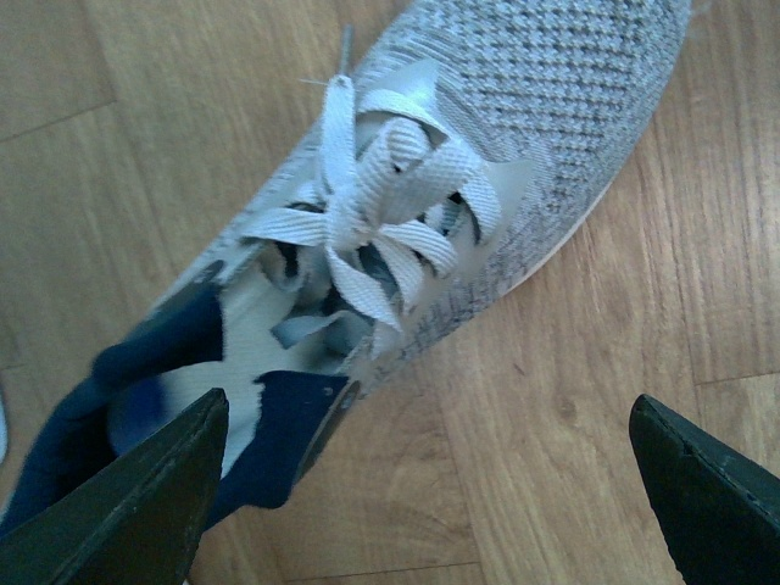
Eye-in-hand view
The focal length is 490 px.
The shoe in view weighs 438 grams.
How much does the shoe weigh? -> The shoe weighs 438 grams.
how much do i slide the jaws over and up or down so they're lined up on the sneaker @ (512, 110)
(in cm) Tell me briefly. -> 2.4 cm right and 4.9 cm up.
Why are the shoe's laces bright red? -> They aren't red; they're white.
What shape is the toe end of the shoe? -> Rounded
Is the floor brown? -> Yes, it's brown.
